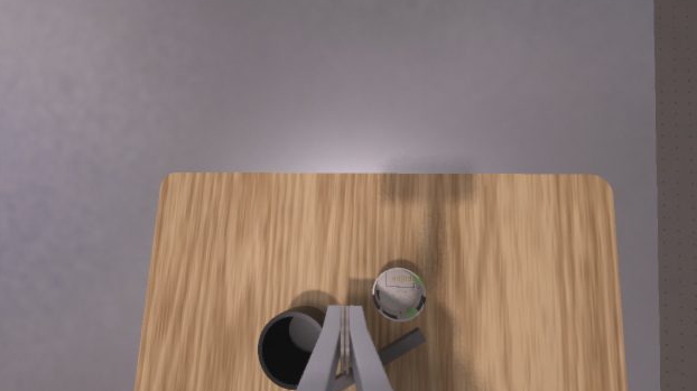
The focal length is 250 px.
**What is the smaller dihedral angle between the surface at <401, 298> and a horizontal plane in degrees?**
0

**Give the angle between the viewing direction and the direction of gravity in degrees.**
13

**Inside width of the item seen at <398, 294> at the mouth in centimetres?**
3.6

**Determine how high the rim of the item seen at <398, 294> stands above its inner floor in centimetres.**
2.1

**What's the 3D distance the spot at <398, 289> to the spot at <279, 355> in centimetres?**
10.6

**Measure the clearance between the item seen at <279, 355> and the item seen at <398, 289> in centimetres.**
3.8

